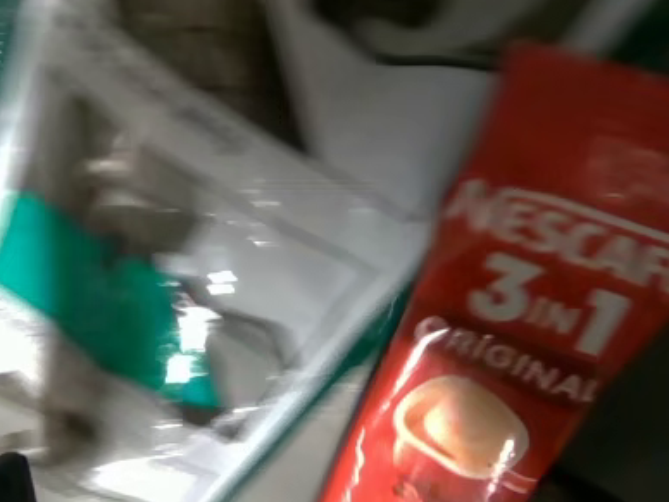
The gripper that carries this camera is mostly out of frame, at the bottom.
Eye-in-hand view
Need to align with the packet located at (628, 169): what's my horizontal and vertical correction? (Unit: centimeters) right 4.4 and up 5.6
